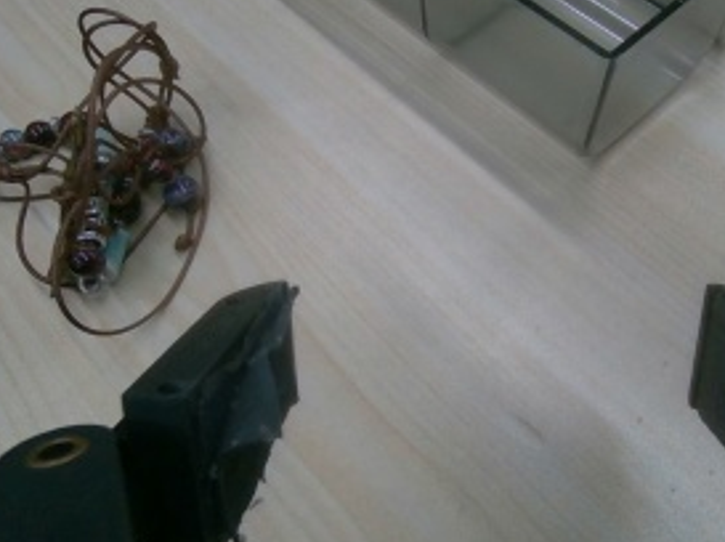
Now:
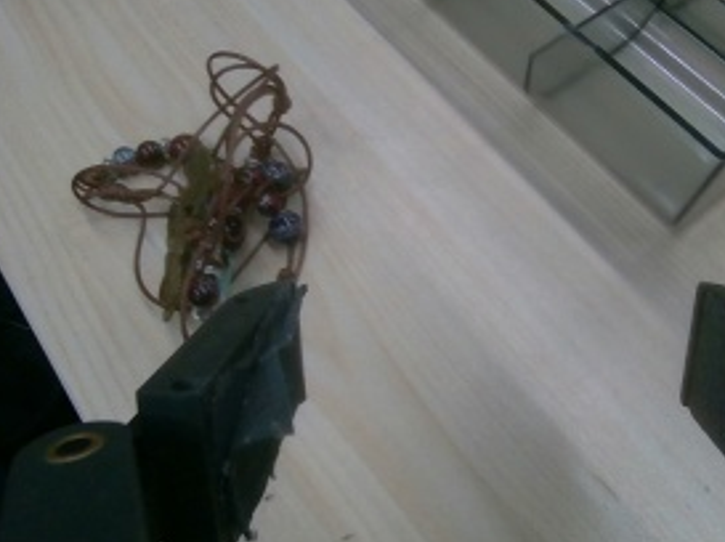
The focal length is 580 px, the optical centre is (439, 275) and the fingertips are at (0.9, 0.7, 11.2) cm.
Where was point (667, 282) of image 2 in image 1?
[587, 215]
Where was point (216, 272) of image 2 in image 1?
[99, 238]
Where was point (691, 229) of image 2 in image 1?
[609, 160]
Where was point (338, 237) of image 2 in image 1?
[240, 201]
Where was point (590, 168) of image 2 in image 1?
[502, 111]
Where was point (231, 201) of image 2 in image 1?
[120, 169]
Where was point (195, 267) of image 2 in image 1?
[74, 233]
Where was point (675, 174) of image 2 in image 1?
[578, 95]
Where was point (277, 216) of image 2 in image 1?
[170, 181]
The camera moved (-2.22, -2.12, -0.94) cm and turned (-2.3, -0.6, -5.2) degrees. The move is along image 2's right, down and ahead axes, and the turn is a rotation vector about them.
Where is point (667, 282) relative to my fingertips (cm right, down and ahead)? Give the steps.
Match in image 1: (587, 215)
Lens distortion: small
With the camera's turn undone = (587, 215) rotated by (2.3, 0.6, 5.2) degrees = (600, 205)
Disparity in y = 205 − 282 = -77 px
Pixels from centre = 205 − 275 = -70 px
Depth = (focal length × move down − pixels from centre × move ahead) / disparity = (580 × (-2.12) − (-70) × (-0.94)) / (-77) = (-1229.6 − 65.8) / (-77) = -1295.4 / (-77) = 16.8 cm
Right of the camera = (x − centre x) × depth / focal length = (667 − 439) × 16.8 / 580 = 6.6 cm
Down from the camera = (y − centre y) × depth / focal length = (282 − 275) × 16.8 / 580 = 0.2 cm
From the fingertips = (right, down, depth) − fingertips = (6.6, 0.2, 16.8) − (0.9, 0.7, 11.2) = (5.7, -0.5, 5.6) cm
Between the fingers? no
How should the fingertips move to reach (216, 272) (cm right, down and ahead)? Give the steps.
Match in image 1: (99, 238)
Lens distortion: small
With the camera's turn undone = (99, 238) rotated by (2.3, 0.6, 5.2) degrees = (111, 184)
Disparity in x = 111 − 216 = -105 px
Pixels from centre = 111 − 439 = -328 px
Depth = (focal length × move right − pixels from centre × move ahead) / disparity = (580 × (-2.22) − (-328) × (-0.94)) / (-105) = (-1287.6 − 308.32) / (-105) = -1595.92 / (-105) = 15.2 cm
Right of the camera = (x − centre x) × depth / focal length = (216 − 439) × 15.2 / 580 = -5.8 cm
Down from the camera = (y − centre y) × depth / focal length = (272 − 275) × 15.2 / 580 = -0.1 cm
From the fingertips = (right, down, depth) − fingertips = (-5.8, -0.1, 15.2) − (0.9, 0.7, 11.2) = (-6.7, -0.8, 4.0) cm
Between the fingers? no
